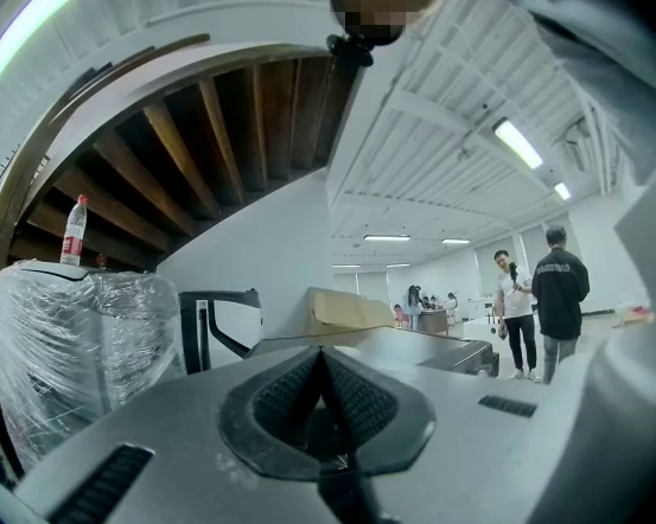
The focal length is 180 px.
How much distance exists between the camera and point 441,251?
16.522 ft

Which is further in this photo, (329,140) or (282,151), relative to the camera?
(329,140)

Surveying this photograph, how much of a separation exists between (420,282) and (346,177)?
410.8 centimetres

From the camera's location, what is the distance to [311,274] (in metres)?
1.655

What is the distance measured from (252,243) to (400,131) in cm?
188.5

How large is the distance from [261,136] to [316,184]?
86.7 cm

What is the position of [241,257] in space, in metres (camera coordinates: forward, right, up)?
(1.486, -0.769, 0.037)

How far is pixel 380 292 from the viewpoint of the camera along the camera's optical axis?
4966mm

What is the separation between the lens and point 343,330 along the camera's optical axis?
3.097 feet

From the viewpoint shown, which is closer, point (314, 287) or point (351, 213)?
point (314, 287)

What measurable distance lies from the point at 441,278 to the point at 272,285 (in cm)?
519.0

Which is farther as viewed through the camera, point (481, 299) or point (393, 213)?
point (481, 299)

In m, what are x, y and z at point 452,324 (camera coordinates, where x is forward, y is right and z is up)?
(4.309, 3.457, -1.717)

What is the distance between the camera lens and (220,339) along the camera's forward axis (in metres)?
0.869

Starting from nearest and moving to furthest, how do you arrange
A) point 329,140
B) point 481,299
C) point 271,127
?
point 271,127, point 329,140, point 481,299

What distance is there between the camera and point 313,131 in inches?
50.98

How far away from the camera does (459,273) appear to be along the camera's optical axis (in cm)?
494.0

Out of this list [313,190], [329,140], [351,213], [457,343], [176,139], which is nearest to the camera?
[457,343]

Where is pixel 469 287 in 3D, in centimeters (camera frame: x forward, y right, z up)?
(471.0, 431.5, -77.9)

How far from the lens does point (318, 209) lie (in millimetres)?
1799

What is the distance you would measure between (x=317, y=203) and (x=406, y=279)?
4.016 m

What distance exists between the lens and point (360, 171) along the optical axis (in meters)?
2.180

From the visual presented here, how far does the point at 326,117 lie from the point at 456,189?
2.617m
